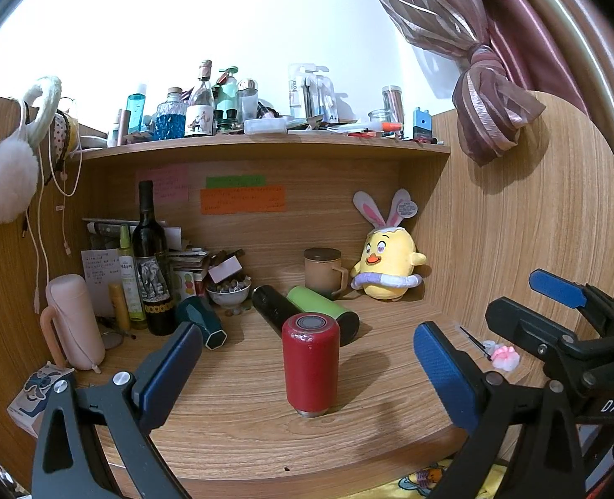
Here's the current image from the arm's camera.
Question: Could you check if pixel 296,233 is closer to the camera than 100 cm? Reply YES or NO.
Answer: YES.

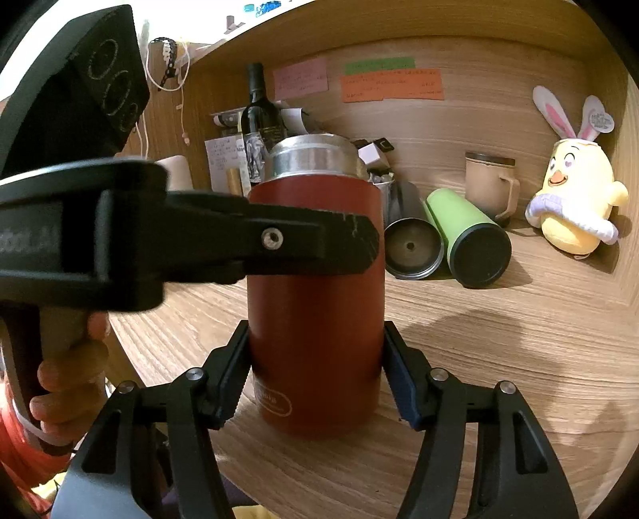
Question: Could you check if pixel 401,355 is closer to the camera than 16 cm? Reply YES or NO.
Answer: YES.

